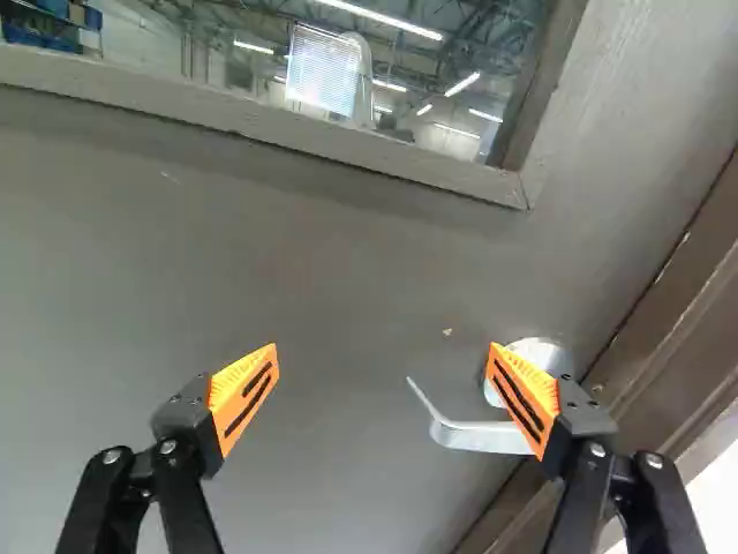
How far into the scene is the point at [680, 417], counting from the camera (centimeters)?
Depth: 19.7 centimeters.

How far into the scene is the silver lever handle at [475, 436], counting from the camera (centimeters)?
Depth: 19.4 centimeters.

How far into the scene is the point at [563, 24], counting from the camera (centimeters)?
Depth: 15.1 centimeters.

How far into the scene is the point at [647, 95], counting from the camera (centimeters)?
Depth: 16.8 centimeters.

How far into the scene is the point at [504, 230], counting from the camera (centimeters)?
Depth: 20.1 centimeters.

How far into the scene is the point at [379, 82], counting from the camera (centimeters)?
Depth: 17.2 centimeters.

